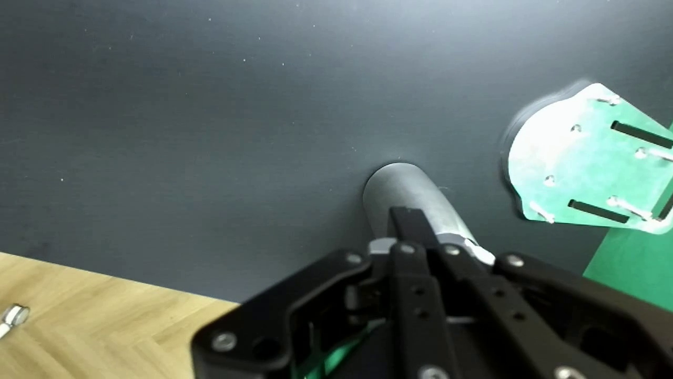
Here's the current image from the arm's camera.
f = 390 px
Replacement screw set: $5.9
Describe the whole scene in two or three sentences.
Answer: A black gripper reaches in from the bottom of the view over a dark, flat surface, with a grey cylindrical object near its tip. On the right is a metal plate with slots and screws, tinted green in places, beside a green area. At the lower left, a light wood-patterned surface shows past the edge of the dark one.
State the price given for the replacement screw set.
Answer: The replacement screw set costs $5.9.
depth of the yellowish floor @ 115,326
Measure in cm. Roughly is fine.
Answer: 145 cm
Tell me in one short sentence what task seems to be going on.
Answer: The gripper seems to be picking up or placing a grey cylinder.
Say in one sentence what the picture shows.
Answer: The picture shows a black gripper by a grey cylinder on a dark surface, with a slotted metal plate to the right.
